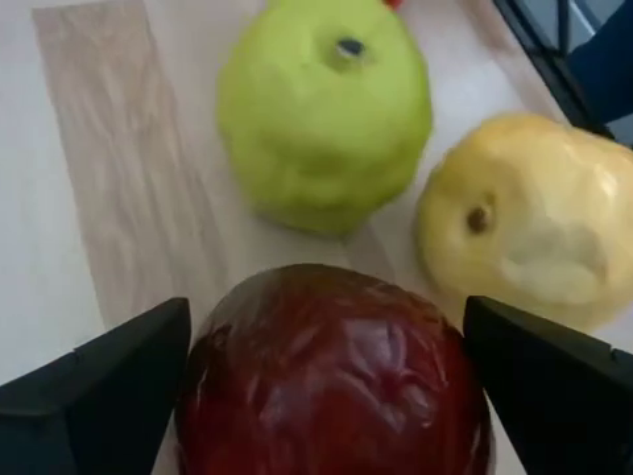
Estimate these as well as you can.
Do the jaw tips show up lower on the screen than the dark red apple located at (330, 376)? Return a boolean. false
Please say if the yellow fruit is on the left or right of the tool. right
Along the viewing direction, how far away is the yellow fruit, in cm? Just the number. 11.9
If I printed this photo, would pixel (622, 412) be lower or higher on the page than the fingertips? lower
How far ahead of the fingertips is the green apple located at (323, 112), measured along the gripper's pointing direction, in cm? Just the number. 2.7
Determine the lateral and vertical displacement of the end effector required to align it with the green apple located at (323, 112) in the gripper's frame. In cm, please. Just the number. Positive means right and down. -0.2, -4.8
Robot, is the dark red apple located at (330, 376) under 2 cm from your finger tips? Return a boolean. false
